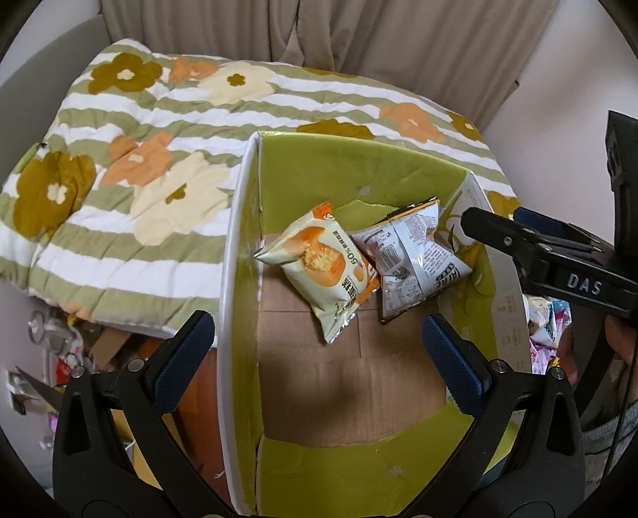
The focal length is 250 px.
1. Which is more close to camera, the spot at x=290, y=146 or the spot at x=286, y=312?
Pretty sure it's the spot at x=290, y=146.
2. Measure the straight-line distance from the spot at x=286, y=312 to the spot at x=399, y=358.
About 13 centimeters apart.
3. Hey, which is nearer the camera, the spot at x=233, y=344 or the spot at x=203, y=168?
The spot at x=233, y=344 is nearer the lens.
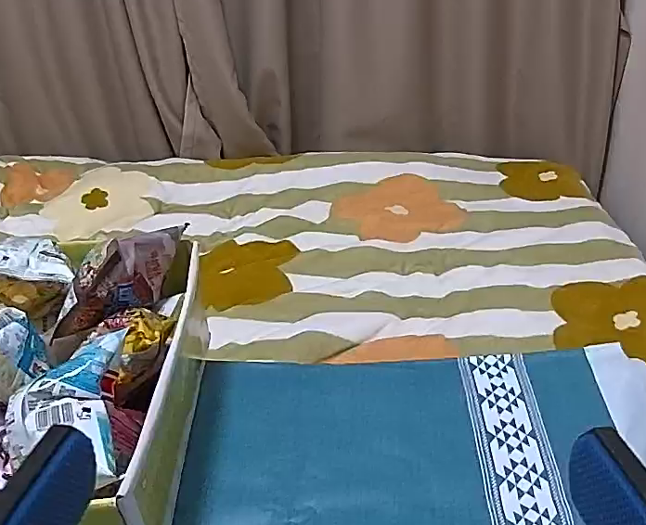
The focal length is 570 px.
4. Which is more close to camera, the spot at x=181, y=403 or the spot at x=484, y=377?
Pretty sure it's the spot at x=181, y=403.
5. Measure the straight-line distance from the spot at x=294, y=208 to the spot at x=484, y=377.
About 71 centimeters apart.
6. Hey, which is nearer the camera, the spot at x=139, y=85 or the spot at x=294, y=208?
The spot at x=294, y=208 is nearer the lens.
